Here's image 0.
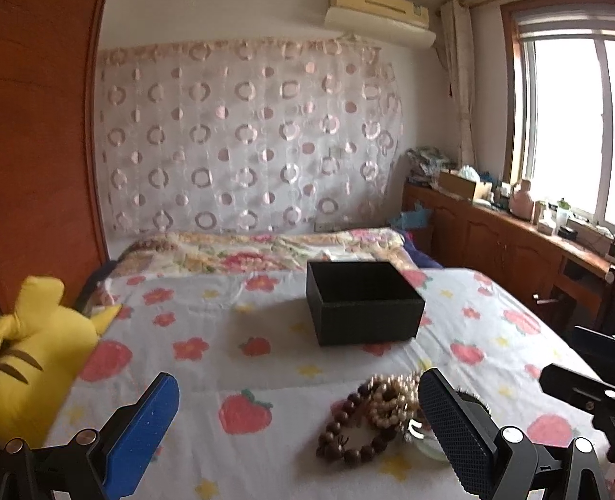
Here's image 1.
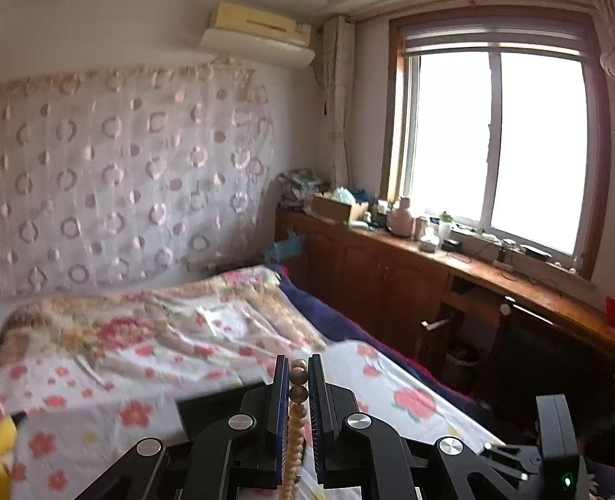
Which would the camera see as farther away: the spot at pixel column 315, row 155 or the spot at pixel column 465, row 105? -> spot at pixel column 315, row 155
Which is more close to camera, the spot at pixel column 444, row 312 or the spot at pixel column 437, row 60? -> spot at pixel column 444, row 312
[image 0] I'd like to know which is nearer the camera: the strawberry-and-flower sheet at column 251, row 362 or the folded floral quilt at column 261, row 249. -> strawberry-and-flower sheet
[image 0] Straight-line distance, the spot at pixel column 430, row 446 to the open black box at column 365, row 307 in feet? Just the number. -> 0.5
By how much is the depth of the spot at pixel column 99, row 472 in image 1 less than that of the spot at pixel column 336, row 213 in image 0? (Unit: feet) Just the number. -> 6.9
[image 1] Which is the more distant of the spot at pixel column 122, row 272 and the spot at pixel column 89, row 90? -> spot at pixel column 122, row 272
